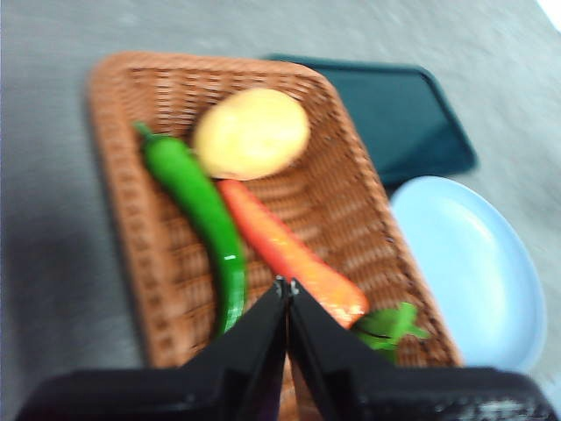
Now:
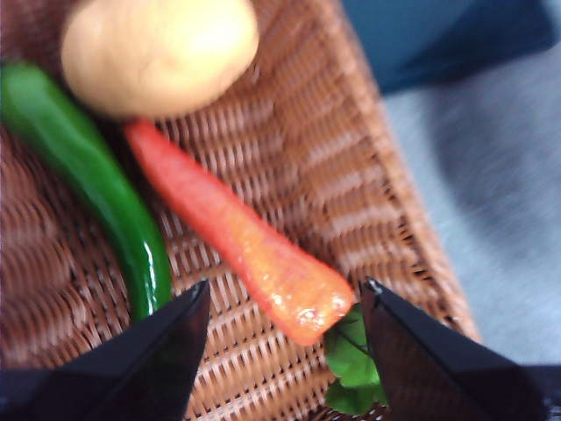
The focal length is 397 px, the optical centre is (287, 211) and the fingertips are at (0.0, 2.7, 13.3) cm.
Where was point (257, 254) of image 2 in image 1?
[307, 268]
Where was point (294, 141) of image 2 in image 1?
[318, 207]
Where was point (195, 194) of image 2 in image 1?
[268, 227]
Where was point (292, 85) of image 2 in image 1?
[319, 171]
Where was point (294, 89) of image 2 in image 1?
[320, 173]
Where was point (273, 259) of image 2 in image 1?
[318, 272]
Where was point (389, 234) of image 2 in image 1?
[389, 266]
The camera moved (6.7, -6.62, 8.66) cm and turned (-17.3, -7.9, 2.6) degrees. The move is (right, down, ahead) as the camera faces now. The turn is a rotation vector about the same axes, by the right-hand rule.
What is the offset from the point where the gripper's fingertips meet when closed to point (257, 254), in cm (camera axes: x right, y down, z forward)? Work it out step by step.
Same point in image 1: (307, 268)
Lens distortion: small
Without the rotation = (307, 268) rotated by (17.3, 7.9, -2.6) degrees = (363, 145)
Shift in y = 145 − 254 = -109 px
Pixels from centre = 145 − 211 = -66 px
Depth = (focal length × move down − pixels from centre × move ahead) / shift = (397 × (-6.62) − (-66) × 8.66) / (-109) = (-2628.14 − (-571.56)) / (-109) = -2056.58 / (-109) = 18.9 cm
Right of the camera = (x − centre x) × depth / focal length = (257 − 287) × 18.9 / 397 = -1.4 cm
Down from the camera = (y − centre y) × depth / focal length = (254 − 211) × 18.9 / 397 = 2.0 cm
From the fingertips = (right, down, depth) − fingertips = (-1.4, 2.0, 18.9) − (0.0, 2.7, 13.3) = (-1.4, -0.7, 5.6) cm
Between the fingers? no
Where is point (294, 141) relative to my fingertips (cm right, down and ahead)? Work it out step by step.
Same point in image 1: (318, 207)
Lens distortion: small
Without the rotation = (318, 207) rotated by (17.3, 7.9, -2.6) degrees = (374, 78)
Shift in x = 374 − 294 = 80 px
Pixels from centre = 374 − 287 = 87 px
Depth = (focal length × move right − pixels from centre × move ahead) / shift = (397 × 6.7 − 87 × 8.66) / 80 = (2659.9 − 753.42) / 80 = 1906.48 / 80 = 23.8 cm
Right of the camera = (x − centre x) × depth / focal length = (294 − 287) × 23.8 / 397 = 0.4 cm
Down from the camera = (y − centre y) × depth / focal length = (141 − 211) × 23.8 / 397 = -4.2 cm
From the fingertips = (right, down, depth) − fingertips = (0.4, -4.2, 23.8) − (0.0, 2.7, 13.3) = (0.4, -6.9, 10.5) cm
Between the fingers? no
